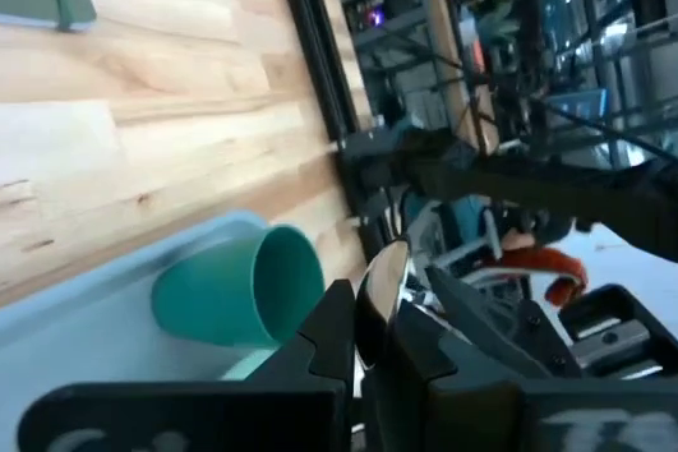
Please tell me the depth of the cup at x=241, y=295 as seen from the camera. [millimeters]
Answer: Around 241mm
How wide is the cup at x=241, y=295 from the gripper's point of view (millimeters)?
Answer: Around 71mm
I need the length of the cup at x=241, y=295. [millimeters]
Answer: Around 120mm
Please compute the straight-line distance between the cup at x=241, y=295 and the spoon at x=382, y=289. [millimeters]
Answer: Around 164mm
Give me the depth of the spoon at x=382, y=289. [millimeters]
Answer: Around 89mm
